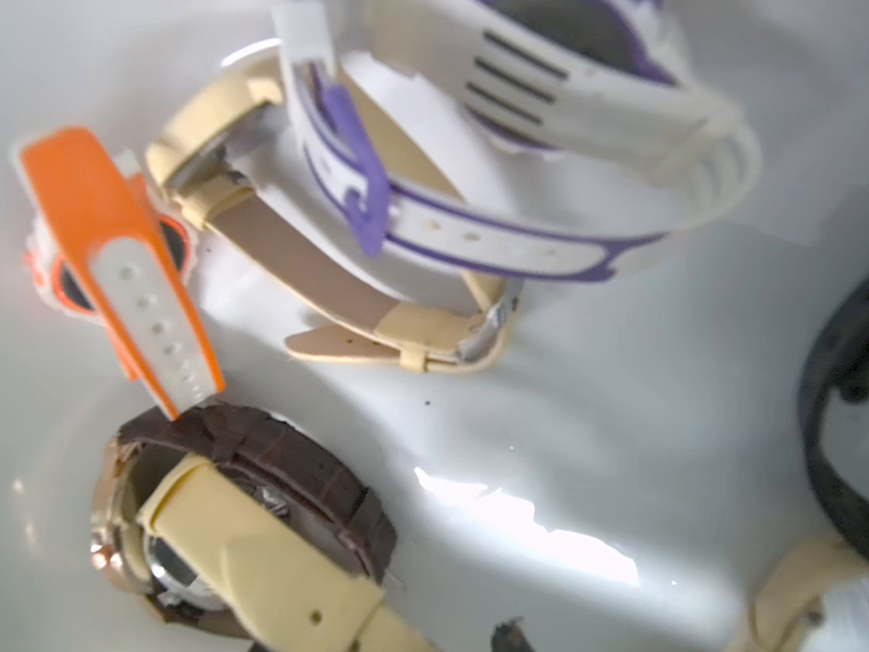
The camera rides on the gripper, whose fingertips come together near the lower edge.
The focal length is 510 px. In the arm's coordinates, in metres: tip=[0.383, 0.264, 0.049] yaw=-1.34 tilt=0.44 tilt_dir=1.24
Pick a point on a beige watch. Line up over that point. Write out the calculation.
Beige watch: pixel (386, 330)
Spot straight below the gripper: (440, 548)
Gap right in the image ≈ -0.009 m
Gap up in the image ≈ 0.053 m
Image right, in the arm's axes = (cos(yaw), sin(yaw)) = (cos(-1.34), sin(-1.34)) = (0.229, -0.973)
Image up, in the arm's axes = (-sin(yaw), cos(yaw)) = (0.973, 0.229)
Move = gap right · image right + gap up · image up = -0.009 · (0.229, -0.973) + 0.053 · (0.973, 0.229) = (0.050, 0.021) m
Goal = tip + move = (0.383, 0.264) + (0.050, 0.021) = (0.433, 0.285) m
Distance to move = √(0.050² + 0.021²) = 0.054 m
Lined up already (within 0.02 m)? 0.054 ≥ 0.02, so no
